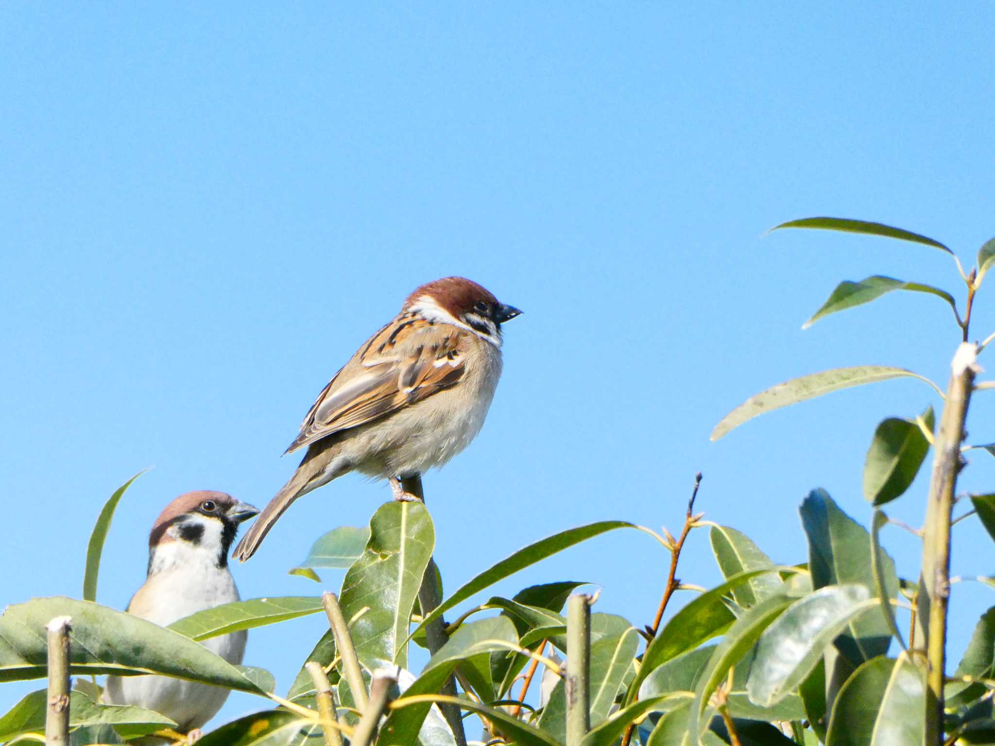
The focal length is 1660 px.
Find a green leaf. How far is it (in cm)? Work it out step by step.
Position in the image: (523, 562)
Endpoints: (412, 634), (623, 520)
Span in the image = √((623 - 412)² + (634 - 520)²) = 240 px
True span ≈ 7.9 cm
Distance = focal length · true span / span in the image = 1660 · 7.9 / 240 = 54.6 cm
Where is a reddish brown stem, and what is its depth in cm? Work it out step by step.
Position in the image: (528, 679)
Endpoints: (513, 716), (543, 639)
Span in the image = √((543 - 513)² + (716 - 639)²) = 83 px
True span ≈ 2.8 cm
Distance = focal length · true span / span in the image = 1660 · 2.8 / 83 = 56.0 cm
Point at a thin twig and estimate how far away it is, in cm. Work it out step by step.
Position in the image: (677, 555)
Endpoints: (655, 635), (700, 473)
Span in the image = √((700 - 655)² + (635 - 473)²) = 168 px
True span ≈ 5.6 cm
Distance = focal length · true span / span in the image = 1660 · 5.6 / 168 = 55.3 cm
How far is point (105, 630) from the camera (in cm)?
49.7
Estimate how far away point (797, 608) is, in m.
0.46
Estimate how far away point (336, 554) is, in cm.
64.8
